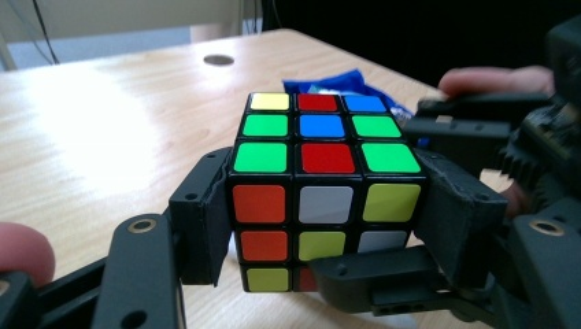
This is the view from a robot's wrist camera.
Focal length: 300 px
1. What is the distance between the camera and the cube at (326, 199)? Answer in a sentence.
The z-distance from the camera to the cube at (326, 199) is 81 millimetres.
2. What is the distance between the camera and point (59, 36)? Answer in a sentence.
The z-distance from the camera to point (59, 36) is 1238 millimetres.
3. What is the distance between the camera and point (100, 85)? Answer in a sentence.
The z-distance from the camera to point (100, 85) is 372 millimetres.
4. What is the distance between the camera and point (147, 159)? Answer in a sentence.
The z-distance from the camera to point (147, 159) is 277 millimetres.
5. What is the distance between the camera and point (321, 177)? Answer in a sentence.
The z-distance from the camera to point (321, 177) is 78 millimetres.
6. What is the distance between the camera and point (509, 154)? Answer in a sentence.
The z-distance from the camera to point (509, 154) is 117 millimetres.
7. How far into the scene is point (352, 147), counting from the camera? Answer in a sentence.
From the viewpoint of this photo, point (352, 147) is 88 millimetres away.
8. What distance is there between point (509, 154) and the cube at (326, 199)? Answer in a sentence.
The Euclidean distance from point (509, 154) to the cube at (326, 199) measures 86 millimetres.
